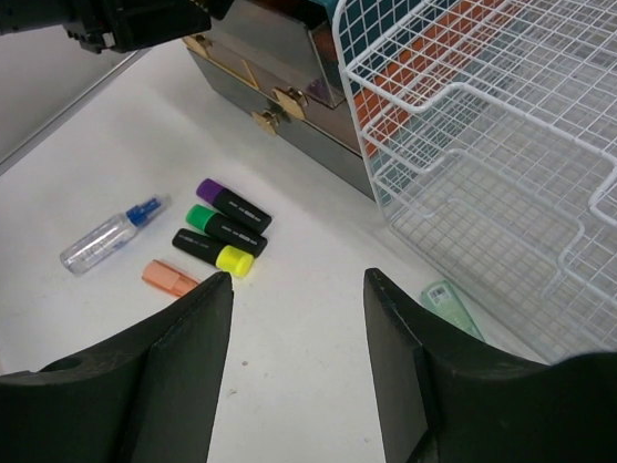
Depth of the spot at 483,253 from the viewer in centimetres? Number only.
39.4
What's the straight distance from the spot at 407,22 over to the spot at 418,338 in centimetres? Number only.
24.9
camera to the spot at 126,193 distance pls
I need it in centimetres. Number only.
56.9
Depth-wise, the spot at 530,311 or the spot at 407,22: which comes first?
spot at 407,22
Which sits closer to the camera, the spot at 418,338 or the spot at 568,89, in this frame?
spot at 418,338
